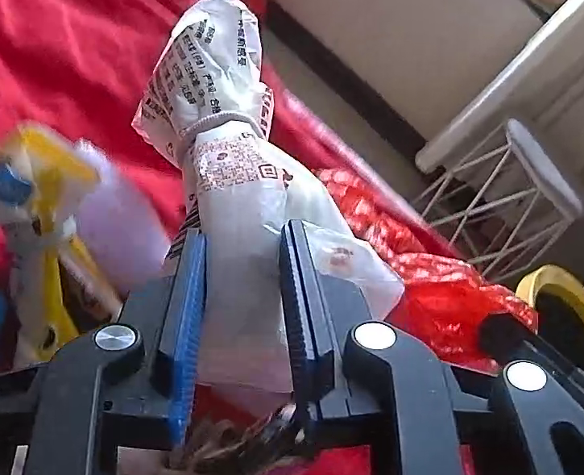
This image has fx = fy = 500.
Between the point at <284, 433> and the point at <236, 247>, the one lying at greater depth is the point at <284, 433>.
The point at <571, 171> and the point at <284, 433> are 133.3 cm apart.
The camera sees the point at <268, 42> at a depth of 154.3 cm.
